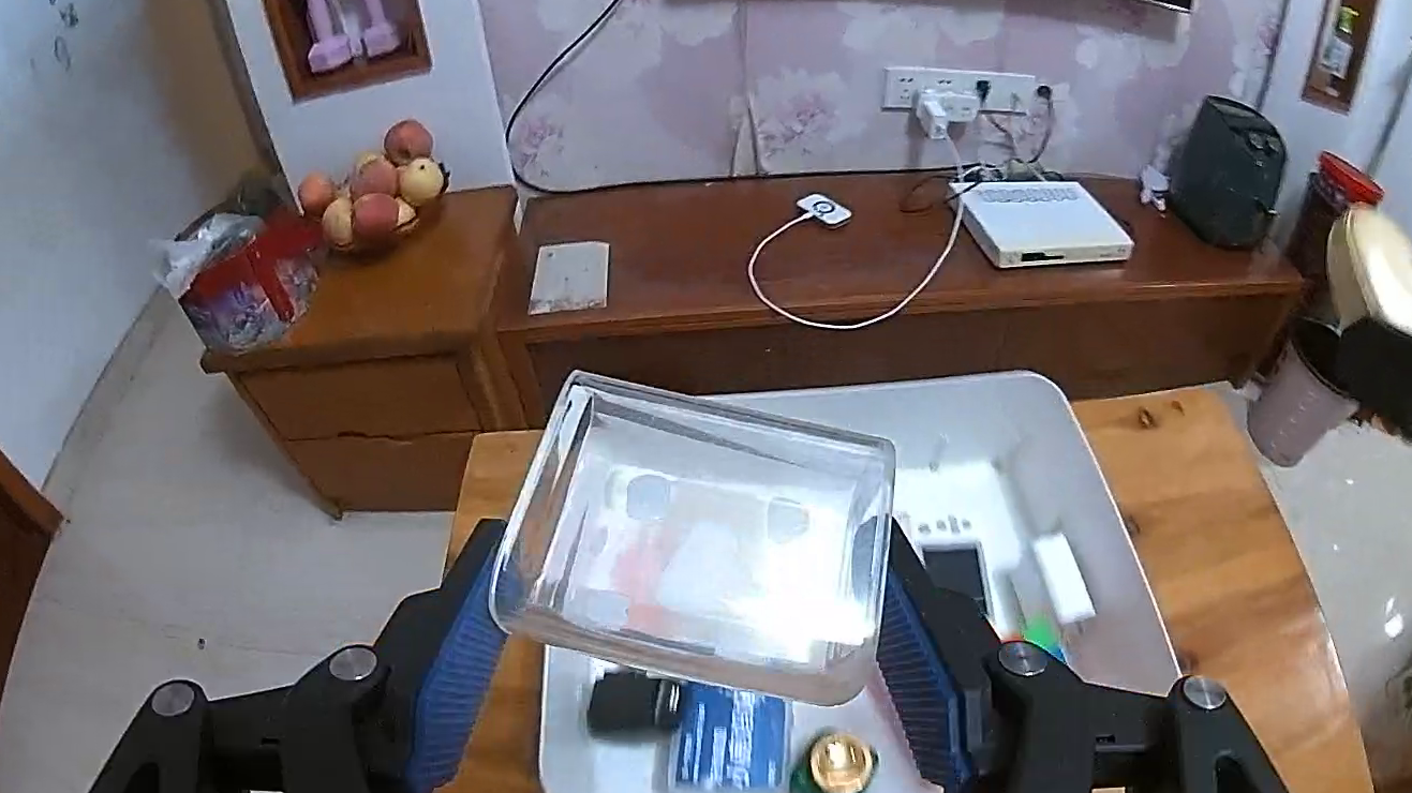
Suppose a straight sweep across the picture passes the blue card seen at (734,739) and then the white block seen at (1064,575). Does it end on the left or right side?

right

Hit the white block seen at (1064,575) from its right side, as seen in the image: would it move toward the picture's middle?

yes

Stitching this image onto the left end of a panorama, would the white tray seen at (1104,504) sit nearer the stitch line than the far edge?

yes

